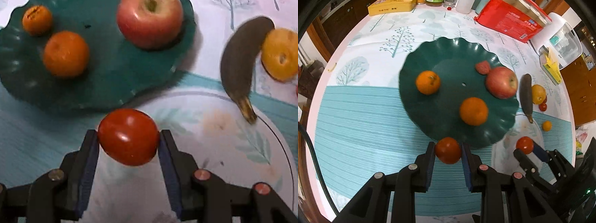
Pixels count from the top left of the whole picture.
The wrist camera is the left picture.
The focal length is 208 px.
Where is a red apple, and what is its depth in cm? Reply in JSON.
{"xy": [150, 16], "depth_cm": 17.7}
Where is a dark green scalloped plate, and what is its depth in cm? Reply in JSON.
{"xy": [90, 85], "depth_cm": 19.2}
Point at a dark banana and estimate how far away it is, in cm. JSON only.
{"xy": [239, 58], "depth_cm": 17.6}
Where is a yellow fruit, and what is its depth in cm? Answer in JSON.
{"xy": [283, 53], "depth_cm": 16.3}
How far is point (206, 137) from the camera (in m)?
0.164
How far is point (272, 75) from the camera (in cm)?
18.2
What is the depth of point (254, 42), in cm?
18.7
